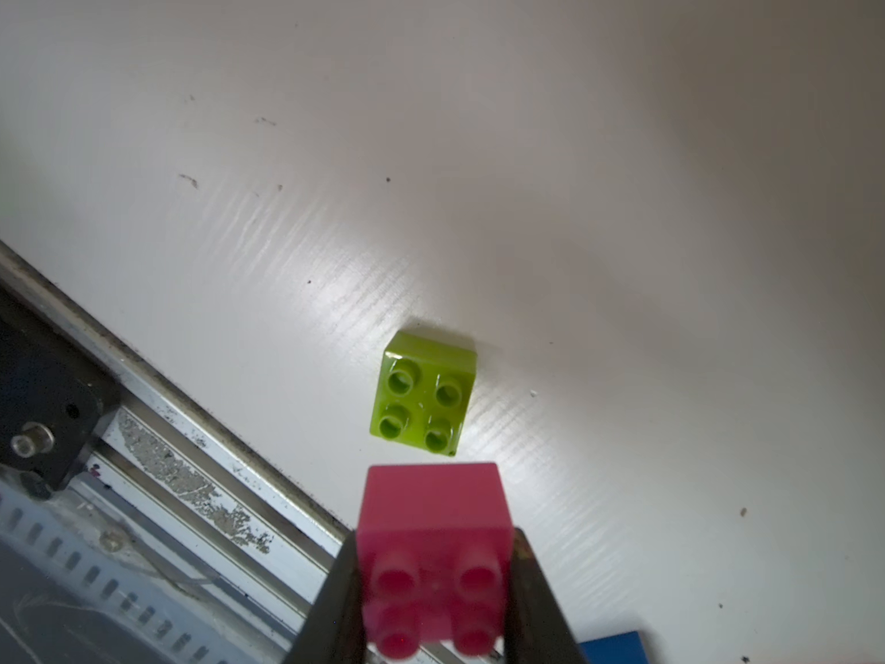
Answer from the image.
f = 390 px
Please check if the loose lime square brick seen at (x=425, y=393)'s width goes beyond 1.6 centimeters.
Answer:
Yes.
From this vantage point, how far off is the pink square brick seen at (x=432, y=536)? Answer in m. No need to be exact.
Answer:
Around 0.08 meters.
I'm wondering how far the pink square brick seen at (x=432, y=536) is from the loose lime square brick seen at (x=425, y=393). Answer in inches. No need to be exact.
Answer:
Around 2 inches.
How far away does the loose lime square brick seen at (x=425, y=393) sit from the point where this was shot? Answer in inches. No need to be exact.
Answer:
Around 5 inches.
